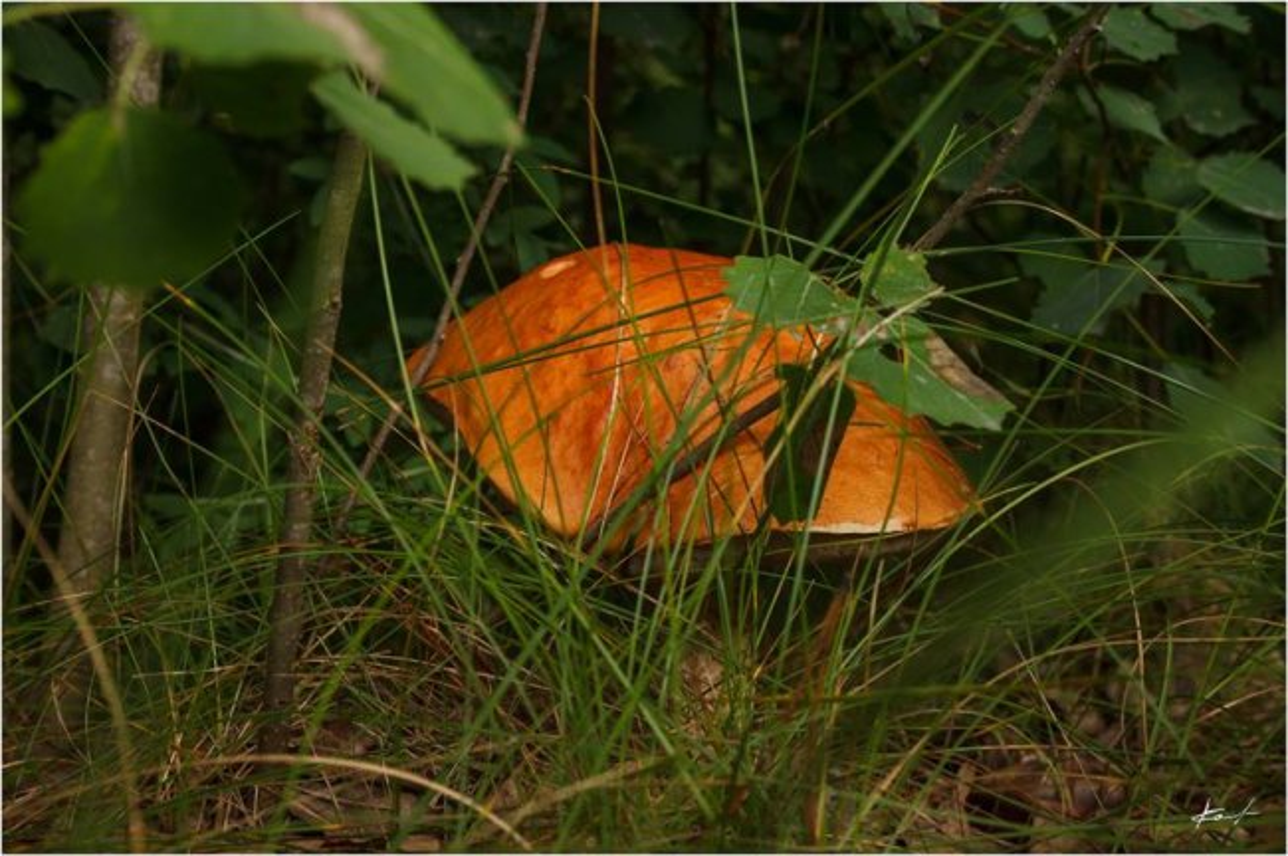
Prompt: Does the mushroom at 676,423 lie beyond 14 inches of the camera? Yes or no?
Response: Yes.

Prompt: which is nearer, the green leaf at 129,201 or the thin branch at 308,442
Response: That's the green leaf.

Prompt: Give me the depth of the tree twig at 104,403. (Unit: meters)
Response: Depth: 0.812 meters.

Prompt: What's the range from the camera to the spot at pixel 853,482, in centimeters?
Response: 74.9 centimeters.

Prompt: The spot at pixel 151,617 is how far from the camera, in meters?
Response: Approximately 0.770 meters.

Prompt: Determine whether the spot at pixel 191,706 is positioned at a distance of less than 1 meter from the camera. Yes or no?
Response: Yes.

